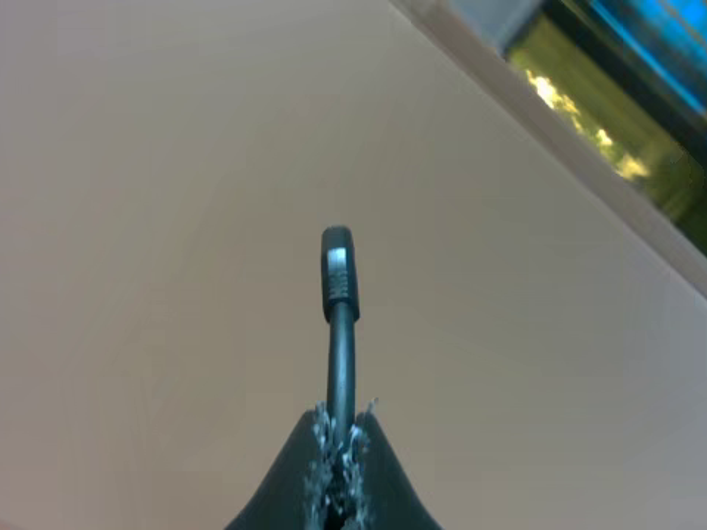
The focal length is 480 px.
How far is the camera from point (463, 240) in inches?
20.81

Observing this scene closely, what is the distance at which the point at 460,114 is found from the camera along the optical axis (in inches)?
19.00

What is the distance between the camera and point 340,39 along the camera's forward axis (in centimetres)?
44.4

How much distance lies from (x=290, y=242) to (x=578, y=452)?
491 mm

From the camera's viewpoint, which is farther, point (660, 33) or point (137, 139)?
point (660, 33)

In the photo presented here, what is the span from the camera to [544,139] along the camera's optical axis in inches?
19.85

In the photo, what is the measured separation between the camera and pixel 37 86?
16.65 inches

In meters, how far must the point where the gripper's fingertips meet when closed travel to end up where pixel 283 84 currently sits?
0.415

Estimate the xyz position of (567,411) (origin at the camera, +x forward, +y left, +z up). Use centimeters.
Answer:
(62.9, -28.0, -19.2)

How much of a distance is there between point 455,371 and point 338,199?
0.850 ft

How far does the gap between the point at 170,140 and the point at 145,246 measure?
112 millimetres

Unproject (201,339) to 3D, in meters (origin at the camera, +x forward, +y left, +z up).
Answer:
(0.529, 0.171, -0.083)

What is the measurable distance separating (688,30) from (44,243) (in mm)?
1944

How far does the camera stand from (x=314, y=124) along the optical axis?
0.467 metres

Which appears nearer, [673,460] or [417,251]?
[417,251]

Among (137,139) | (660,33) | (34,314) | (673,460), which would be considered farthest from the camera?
(660,33)

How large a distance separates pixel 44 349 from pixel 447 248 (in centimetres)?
45.5

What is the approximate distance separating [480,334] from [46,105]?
512 millimetres

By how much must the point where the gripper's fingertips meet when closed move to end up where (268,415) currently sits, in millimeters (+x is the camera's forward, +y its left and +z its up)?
(480, 99, -149)

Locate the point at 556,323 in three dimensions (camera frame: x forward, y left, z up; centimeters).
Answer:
(58.0, -24.4, -7.0)

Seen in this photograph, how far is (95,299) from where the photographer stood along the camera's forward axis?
0.498 metres

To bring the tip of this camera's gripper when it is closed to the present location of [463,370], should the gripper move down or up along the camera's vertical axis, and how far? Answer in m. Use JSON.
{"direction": "down", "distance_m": 0.095}

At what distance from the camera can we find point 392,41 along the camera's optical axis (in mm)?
451

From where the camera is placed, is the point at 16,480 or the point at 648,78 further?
the point at 648,78

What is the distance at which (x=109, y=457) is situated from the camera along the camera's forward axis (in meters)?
0.567

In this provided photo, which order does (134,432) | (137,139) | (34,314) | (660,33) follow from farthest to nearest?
(660,33), (134,432), (34,314), (137,139)

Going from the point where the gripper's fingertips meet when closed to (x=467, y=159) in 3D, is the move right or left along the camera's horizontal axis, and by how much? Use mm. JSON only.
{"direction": "right", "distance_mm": 122}
